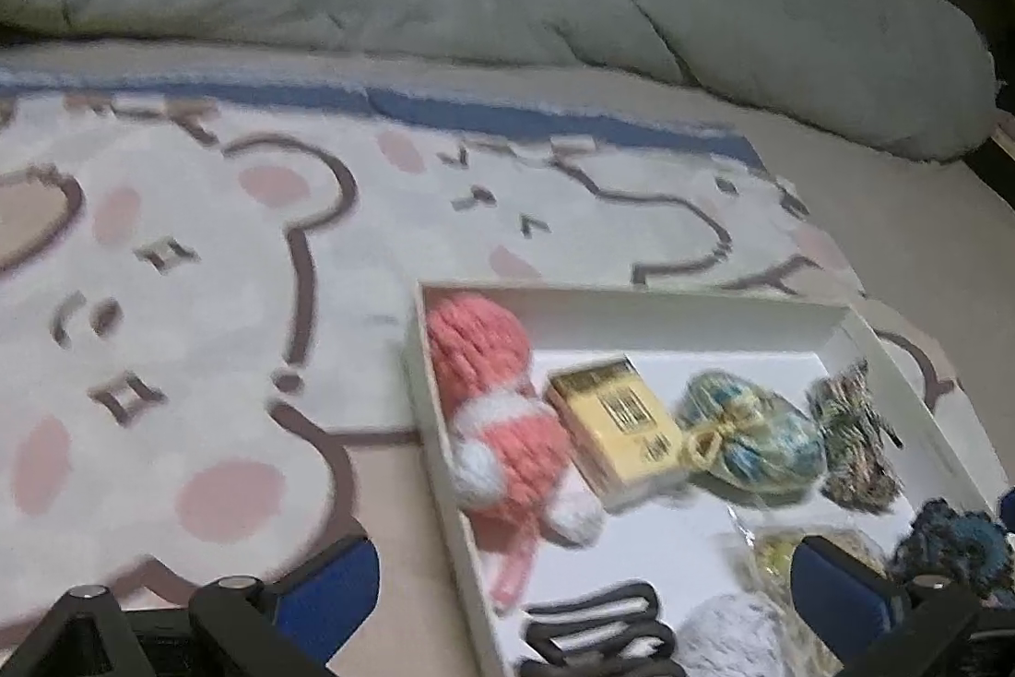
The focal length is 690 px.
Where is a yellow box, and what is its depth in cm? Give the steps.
Location: (615, 426)
Edges: (588, 364), (654, 494)
Span in pixels = sqrt((654 - 588)^2 + (494 - 364)^2) = 146 px
Real span: about 7.7 cm
Distance = focal length * real span / span in pixels = 690 * 7.7 / 146 = 36.4 cm
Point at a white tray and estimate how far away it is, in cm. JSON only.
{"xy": [643, 305], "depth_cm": 39.9}
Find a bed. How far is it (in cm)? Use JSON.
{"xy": [910, 227], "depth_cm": 77.9}
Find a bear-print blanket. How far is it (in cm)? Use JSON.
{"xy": [80, 301], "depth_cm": 28.5}
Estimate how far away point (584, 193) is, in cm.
51.9
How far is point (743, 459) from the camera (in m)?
0.35
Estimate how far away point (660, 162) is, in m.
0.59
